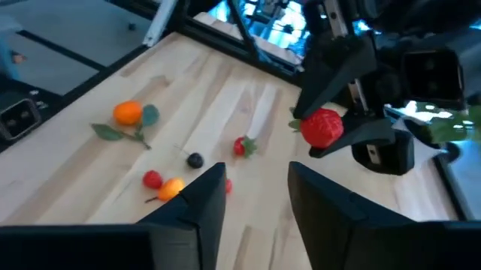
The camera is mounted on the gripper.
the red strawberry near (321, 128) separation from fingertips: 9 centimetres
